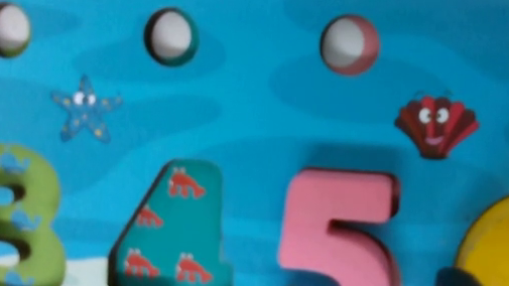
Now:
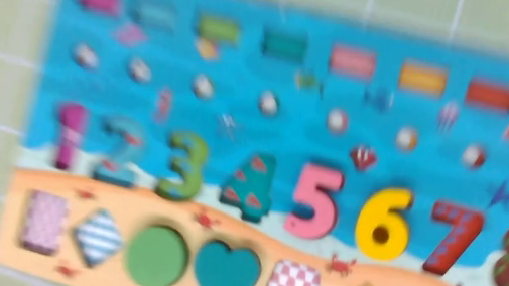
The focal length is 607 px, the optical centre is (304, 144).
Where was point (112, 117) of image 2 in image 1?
out of view
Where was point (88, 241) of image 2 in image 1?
out of view
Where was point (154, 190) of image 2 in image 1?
out of view
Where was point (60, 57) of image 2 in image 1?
out of view
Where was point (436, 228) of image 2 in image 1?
out of view
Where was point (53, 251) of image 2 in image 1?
out of view
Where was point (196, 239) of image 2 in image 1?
out of view
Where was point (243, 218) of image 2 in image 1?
out of view
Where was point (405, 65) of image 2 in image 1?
out of view
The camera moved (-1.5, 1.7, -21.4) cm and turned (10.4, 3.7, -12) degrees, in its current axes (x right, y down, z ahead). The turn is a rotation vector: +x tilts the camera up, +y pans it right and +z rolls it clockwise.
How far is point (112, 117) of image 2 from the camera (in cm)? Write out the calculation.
In image 1: out of view, so can't triangulate
Estimated depth ≈ 36.2 cm
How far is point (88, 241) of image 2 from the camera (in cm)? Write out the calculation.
In image 1: out of view, so can't triangulate
Estimated depth ≈ 36.2 cm
